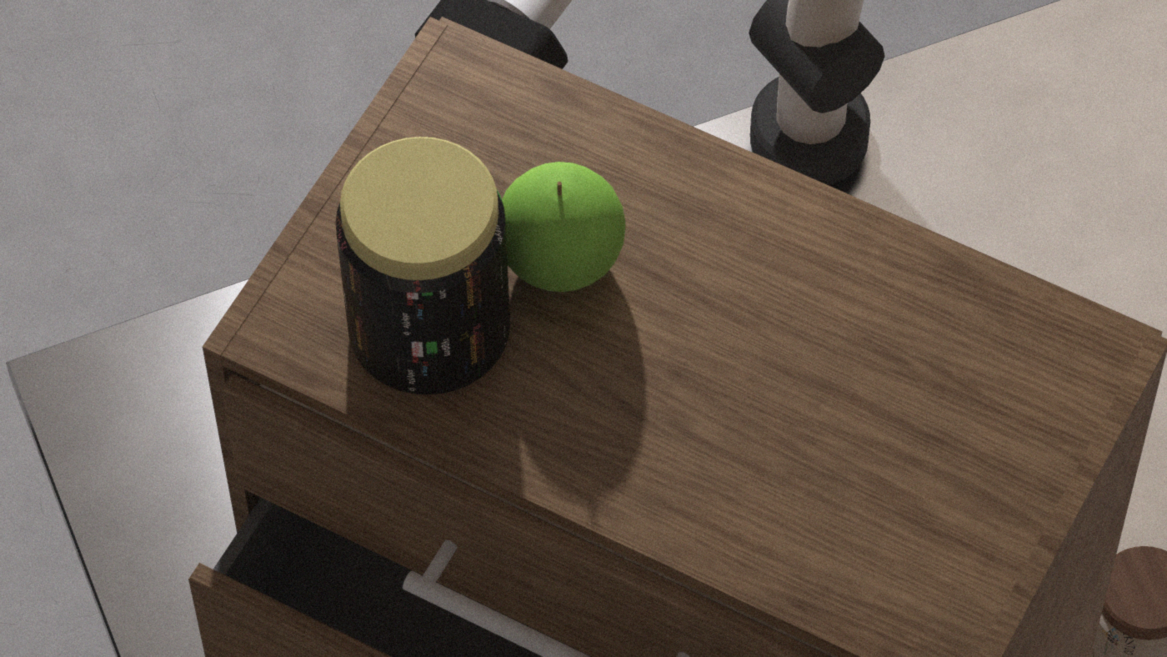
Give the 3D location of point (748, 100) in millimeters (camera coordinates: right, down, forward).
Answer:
(173, -239, 3832)

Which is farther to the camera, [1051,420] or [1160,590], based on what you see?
[1160,590]

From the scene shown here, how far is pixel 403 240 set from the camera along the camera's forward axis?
1862mm

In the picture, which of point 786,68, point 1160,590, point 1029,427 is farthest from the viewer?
point 786,68

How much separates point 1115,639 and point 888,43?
1482 millimetres

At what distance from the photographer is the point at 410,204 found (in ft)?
6.146

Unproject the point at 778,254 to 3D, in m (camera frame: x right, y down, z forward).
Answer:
(0.107, -0.041, 2.008)

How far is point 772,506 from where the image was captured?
1926 millimetres

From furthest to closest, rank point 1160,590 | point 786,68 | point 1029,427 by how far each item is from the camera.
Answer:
1. point 786,68
2. point 1160,590
3. point 1029,427

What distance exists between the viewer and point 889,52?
12.675 ft

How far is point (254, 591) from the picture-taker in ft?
6.751

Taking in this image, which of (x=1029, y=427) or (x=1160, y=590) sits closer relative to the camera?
(x=1029, y=427)

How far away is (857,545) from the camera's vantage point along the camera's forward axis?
191.4 centimetres

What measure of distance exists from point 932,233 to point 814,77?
26.24 inches

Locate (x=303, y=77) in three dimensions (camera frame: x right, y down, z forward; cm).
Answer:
(-29.6, -26.5, 385.2)

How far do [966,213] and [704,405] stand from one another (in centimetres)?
86.1

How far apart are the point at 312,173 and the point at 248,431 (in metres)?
1.796

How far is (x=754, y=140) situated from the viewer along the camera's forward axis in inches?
109.76

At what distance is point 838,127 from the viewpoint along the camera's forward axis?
2.769 meters

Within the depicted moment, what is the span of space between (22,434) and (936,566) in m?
1.874

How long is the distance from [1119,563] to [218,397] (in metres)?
0.742

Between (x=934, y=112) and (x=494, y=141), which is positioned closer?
(x=494, y=141)

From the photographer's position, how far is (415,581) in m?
1.975
